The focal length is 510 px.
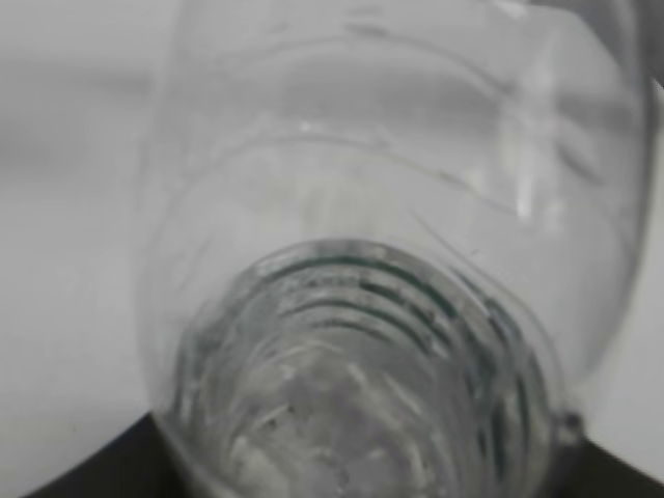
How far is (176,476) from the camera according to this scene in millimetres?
70

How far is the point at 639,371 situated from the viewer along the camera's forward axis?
0.548 ft
